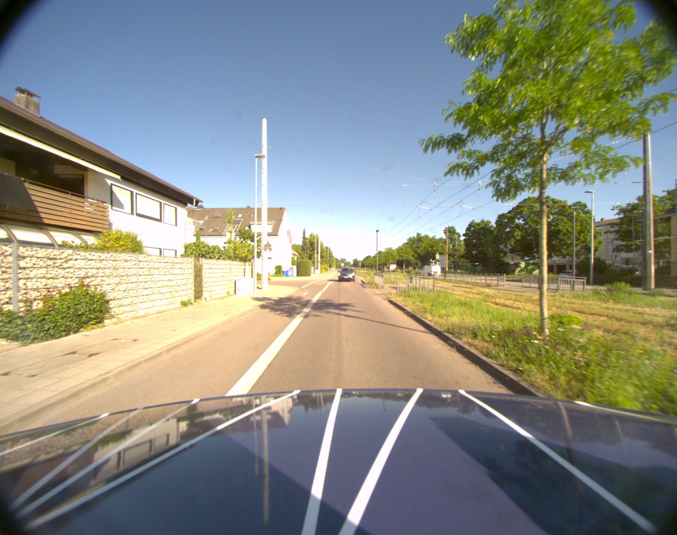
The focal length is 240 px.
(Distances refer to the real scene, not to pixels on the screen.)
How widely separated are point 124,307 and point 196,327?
78.6 inches

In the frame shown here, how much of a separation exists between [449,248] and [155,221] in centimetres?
5879

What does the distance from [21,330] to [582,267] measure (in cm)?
3528

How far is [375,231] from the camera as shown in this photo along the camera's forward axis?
20.1 m

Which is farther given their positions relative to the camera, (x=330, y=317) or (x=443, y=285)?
(x=443, y=285)

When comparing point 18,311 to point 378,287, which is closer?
point 18,311

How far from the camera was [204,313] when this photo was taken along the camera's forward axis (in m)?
8.42

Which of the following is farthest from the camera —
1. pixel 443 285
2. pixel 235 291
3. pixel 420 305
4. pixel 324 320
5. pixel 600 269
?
pixel 600 269

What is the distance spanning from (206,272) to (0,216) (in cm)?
568

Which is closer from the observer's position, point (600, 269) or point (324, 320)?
point (324, 320)

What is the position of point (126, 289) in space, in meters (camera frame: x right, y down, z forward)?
(-5.82, 0.51, 6.50)

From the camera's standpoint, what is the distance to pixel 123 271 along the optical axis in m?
6.40

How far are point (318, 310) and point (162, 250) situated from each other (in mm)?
11349

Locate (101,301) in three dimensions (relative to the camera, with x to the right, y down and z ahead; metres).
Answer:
(-5.80, 0.77, 5.80)

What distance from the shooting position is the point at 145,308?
23.4ft

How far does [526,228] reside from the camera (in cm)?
3502

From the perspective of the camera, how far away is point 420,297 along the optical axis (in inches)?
428

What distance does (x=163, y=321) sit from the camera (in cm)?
696

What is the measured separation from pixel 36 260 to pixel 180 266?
4.08m

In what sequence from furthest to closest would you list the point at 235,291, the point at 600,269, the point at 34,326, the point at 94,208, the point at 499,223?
the point at 499,223, the point at 600,269, the point at 235,291, the point at 94,208, the point at 34,326

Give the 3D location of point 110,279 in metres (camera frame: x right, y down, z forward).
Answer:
(-5.83, 0.23, 6.05)

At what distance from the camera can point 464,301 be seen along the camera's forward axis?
30.3 feet

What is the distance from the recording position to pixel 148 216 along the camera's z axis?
13.3 metres
